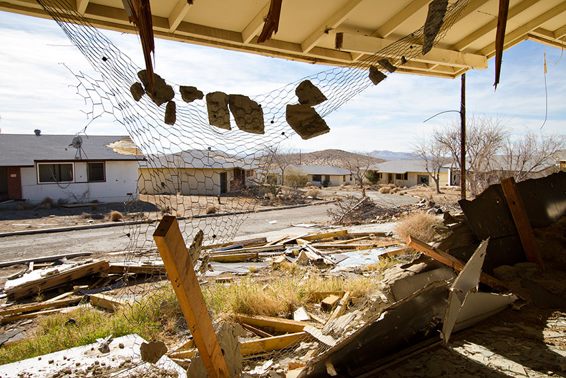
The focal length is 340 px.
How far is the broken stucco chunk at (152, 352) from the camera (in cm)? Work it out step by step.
Opposite edges: (139, 350), (167, 350)
Physical span ~ 20.4 cm
Span in pixels = 167 - 139 = 28 px
Depth = focal length * physical span / span in pixels = 340 * 20.4 / 28 = 247.7 cm
